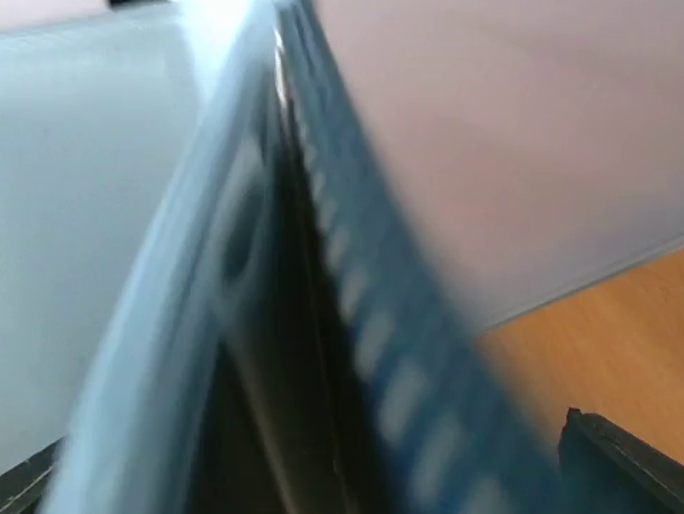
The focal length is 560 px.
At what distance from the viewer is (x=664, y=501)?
6.4 centimetres

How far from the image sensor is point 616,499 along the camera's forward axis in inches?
2.65

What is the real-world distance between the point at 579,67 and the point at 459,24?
0.489ft

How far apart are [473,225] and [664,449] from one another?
1.091 ft

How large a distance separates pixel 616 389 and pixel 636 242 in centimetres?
26.3

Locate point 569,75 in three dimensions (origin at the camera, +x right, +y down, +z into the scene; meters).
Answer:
(0.258, -0.205, 0.623)

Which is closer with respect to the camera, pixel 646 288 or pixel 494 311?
pixel 646 288

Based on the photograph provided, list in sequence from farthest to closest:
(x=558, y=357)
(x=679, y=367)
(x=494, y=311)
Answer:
(x=494, y=311) → (x=558, y=357) → (x=679, y=367)

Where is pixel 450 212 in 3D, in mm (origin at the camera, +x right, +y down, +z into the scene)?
(138, -57, 709)

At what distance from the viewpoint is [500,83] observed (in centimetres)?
62.6

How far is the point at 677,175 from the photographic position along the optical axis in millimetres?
691

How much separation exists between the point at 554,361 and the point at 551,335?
0.129ft

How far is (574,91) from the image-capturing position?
2.078ft

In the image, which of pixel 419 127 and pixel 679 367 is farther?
pixel 419 127

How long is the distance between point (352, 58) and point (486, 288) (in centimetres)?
36.1

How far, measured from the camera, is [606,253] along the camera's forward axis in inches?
29.39

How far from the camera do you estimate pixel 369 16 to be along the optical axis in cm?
58.2

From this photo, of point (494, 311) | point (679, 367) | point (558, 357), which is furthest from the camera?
point (494, 311)

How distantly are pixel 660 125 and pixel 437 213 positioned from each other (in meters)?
0.284

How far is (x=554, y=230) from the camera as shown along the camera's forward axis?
0.727 m

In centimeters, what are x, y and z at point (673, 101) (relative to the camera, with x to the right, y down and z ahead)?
(38.8, -18.2, 64.2)

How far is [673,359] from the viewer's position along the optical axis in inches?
21.80
